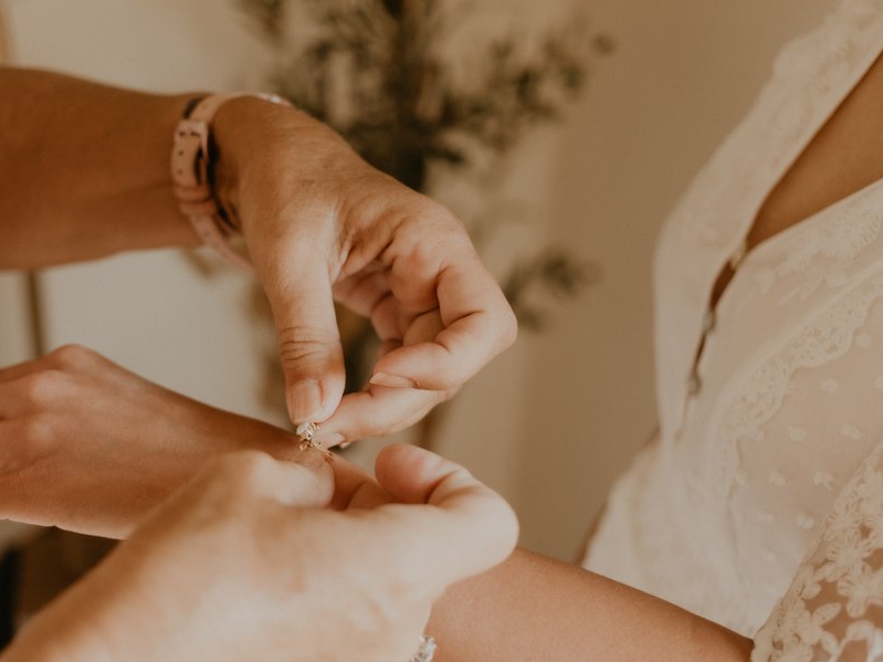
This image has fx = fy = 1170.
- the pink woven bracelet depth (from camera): 18 in.
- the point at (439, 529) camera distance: 12 in.
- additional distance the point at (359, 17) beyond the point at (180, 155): 8 in.
